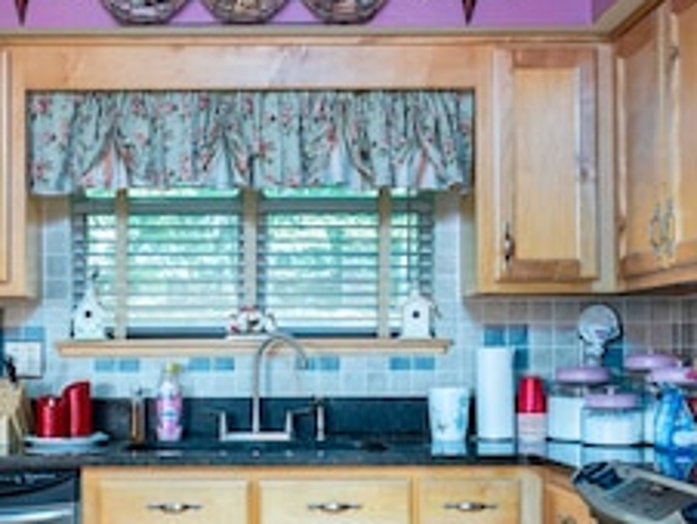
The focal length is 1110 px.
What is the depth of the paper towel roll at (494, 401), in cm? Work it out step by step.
Edge pixels: (495, 345), (494, 444)
True size ≈ 30.9 cm
Size in pixels = √((495 − 494)² + (444 − 345)²) = 99 px
Depth = focal length × true size ÷ size in pixels = 1110 × 30.9 ÷ 99 = 346.5 cm
